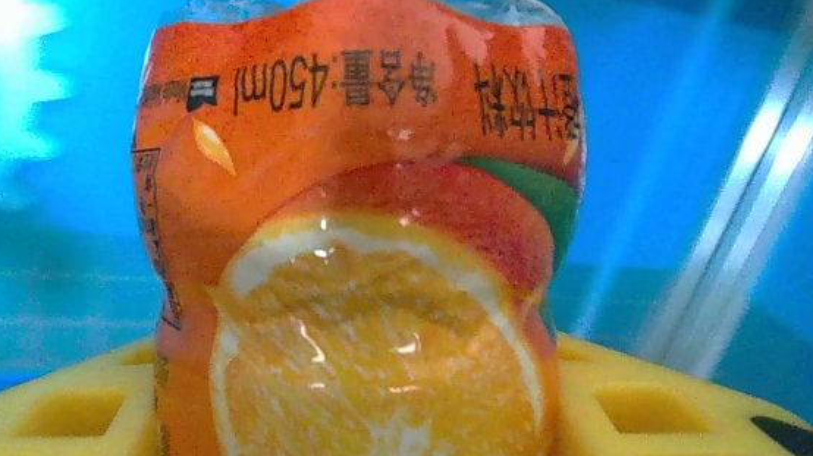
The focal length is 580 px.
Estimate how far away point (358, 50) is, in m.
0.062
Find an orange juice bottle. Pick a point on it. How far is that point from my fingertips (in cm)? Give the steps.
Where the fingertips would meet: at (355, 358), depth: about 9.3 cm
Orange juice bottle: at (360, 157), depth: about 6.1 cm
Ahead = object depth - fingertip depth = 6.1 - 9.3 = -3.2 cm
Right of the fingertips: about 0.0 cm
Down from the fingertips: about -3.3 cm
Distance = sqrt(ahead^2 + right^2 + down^2) = sqrt((-3.2)^2 + 0.0^2 + (-3.3)^2) = 4.6 cm
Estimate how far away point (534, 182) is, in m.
0.067
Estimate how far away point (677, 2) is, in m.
0.358
